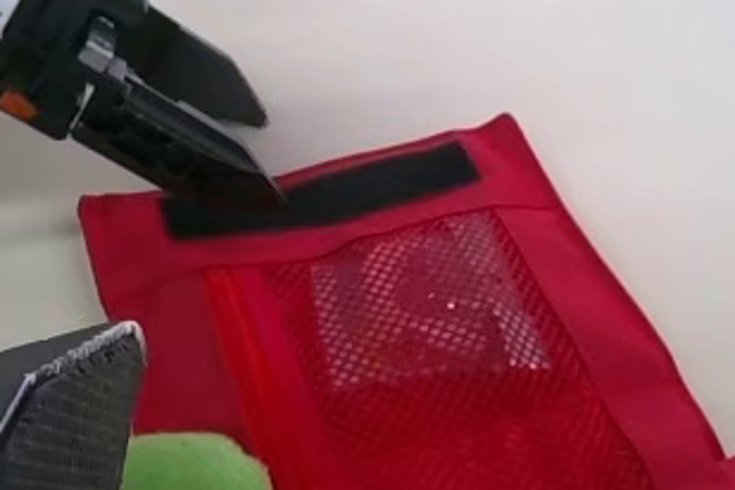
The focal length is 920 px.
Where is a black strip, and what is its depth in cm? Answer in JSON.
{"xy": [396, 181], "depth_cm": 36.2}
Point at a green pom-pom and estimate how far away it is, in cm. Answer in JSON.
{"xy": [191, 479], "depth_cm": 25.9}
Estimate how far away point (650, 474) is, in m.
0.280
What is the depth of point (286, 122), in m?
0.381
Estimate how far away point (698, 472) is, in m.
0.282
